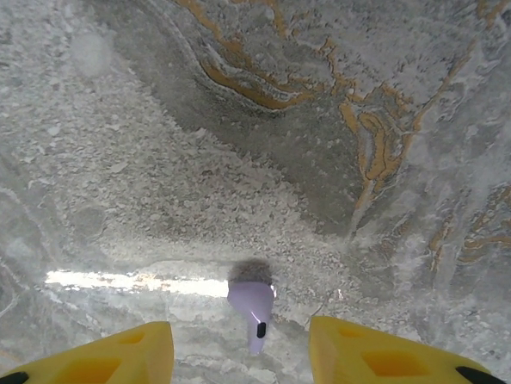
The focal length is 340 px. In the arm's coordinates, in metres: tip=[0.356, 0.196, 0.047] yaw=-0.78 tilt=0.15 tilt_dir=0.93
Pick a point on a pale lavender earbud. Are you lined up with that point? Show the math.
Pale lavender earbud: pixel (251, 297)
Spot straight below the gripper: (241, 283)
Gap right in the image ≈ 0.004 m
Gap up in the image ≈ -0.004 m
Image right, in the arm's axes = (cos(yaw), sin(yaw)) = (cos(-0.78), sin(-0.78)) = (0.711, -0.703)
Image up, in the arm's axes = (-sin(yaw), cos(yaw)) = (0.703, 0.711)
Move = gap right · image right + gap up · image up = 0.004 · (0.711, -0.703) + (-0.004) · (0.703, 0.711) = (0.000, -0.006) m
Goal = tip + move = (0.356, 0.196) + (0.000, -0.006) = (0.356, 0.190) m
Distance to move = √(0.000² + (-0.006)²) = 0.006 m
Lined up (within 0.02 m)? 0.006 < 0.02, so yes
